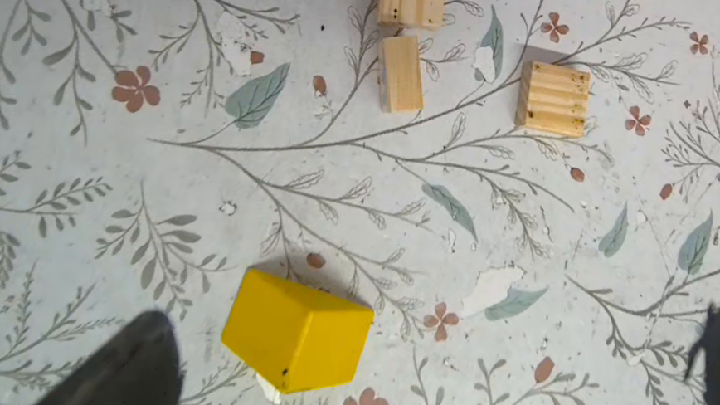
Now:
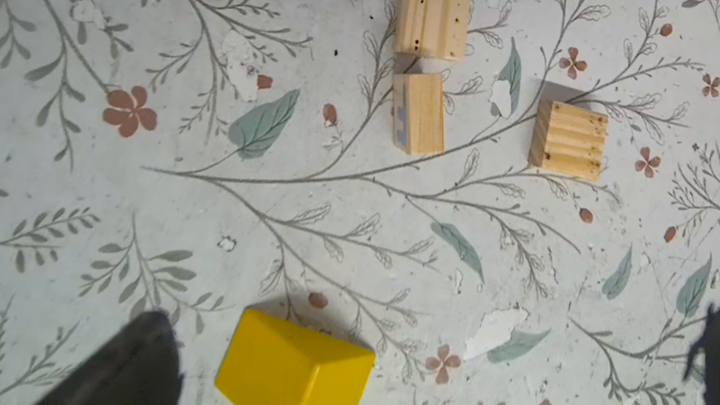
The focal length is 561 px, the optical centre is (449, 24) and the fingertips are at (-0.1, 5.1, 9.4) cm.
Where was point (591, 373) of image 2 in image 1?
[593, 330]
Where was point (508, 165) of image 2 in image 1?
[495, 127]
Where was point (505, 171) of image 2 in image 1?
[492, 133]
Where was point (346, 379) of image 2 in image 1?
[343, 331]
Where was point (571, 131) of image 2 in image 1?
[553, 89]
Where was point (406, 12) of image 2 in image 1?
out of view
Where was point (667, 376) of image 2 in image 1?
[673, 334]
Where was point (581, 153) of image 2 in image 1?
[564, 110]
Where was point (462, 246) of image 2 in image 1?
[453, 207]
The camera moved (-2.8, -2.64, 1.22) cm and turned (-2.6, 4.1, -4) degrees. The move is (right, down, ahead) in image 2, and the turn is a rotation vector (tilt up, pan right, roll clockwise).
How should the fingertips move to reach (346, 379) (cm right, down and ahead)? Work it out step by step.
In image 1: (343, 331)
Lens distortion: small
With the camera's turn undone = (343, 331) rotated by (2.6, -4.1, 4) degrees = (283, 294)
Disparity in y = 294 - 379 = -85 px
Pixels from centre = 294 - 24 = 270 px
Depth = (focal length * move down - pixels from centre * move ahead) / disparity = (561 * (-2.64) - 270 * 1.22) / (-85) = (-1481.04 - 329.4) / (-85) = -1810.44 / (-85) = 21.3 cm
Right of the camera: about -3.9 cm
Down from the camera: about 12.6 cm
Offset = (right, down, depth) - fingertips = (-3.9, 12.6, 21.3) - (-0.1, 5.1, 9.4) = (-3.8, 7.5, 11.9) cm
Between the fingers? no
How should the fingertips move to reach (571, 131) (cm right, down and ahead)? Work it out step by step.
In image 1: (553, 89)
Lens distortion: small
With the camera's turn undone = (553, 89) rotated by (2.6, -4.1, 4) degrees = (508, 68)
Disparity in x = 508 - 571 = -63 px
Pixels from centre = 508 - 449 = 59 px
Depth = (focal length * move right - pixels from centre * move ahead) / disparity = (561 * (-2.8) - 59 * 1.22) / (-63) = (-1570.8 - 71.98) / (-63) = -1642.78 / (-63) = 26.1 cm
Right of the camera: about 5.7 cm
Down from the camera: about 4.7 cm
Offset = (right, down, depth) - fingertips = (5.7, 4.7, 26.1) - (-0.1, 5.1, 9.4) = (5.8, -0.4, 16.7) cm
Between the fingers? no
